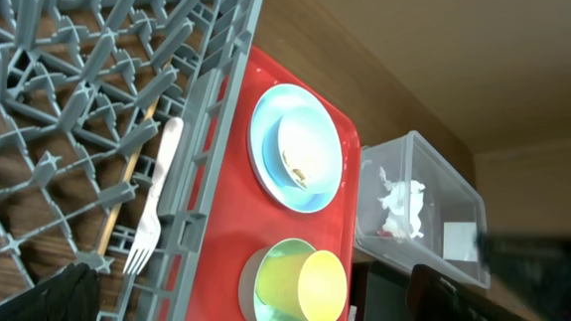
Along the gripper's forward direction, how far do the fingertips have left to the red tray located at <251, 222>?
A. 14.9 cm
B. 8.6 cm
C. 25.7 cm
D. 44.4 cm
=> C
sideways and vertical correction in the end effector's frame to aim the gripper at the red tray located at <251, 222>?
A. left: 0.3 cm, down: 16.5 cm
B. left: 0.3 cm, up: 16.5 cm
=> A
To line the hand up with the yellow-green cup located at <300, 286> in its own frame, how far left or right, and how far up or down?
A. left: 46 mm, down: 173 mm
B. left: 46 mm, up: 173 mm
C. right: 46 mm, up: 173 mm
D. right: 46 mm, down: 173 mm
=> D
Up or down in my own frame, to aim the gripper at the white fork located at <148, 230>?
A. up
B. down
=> B
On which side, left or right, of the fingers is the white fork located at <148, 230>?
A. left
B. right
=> A
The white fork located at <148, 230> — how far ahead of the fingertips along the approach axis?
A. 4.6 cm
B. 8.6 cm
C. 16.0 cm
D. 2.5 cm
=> C
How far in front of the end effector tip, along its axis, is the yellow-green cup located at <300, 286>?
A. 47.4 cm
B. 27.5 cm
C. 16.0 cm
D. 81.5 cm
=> C
